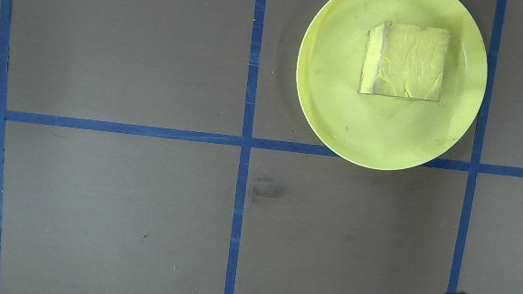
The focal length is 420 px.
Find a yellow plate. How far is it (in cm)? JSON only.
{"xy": [385, 133], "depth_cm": 42.3}
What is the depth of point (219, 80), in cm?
41.3
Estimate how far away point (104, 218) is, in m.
0.427
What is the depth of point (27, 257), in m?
0.430
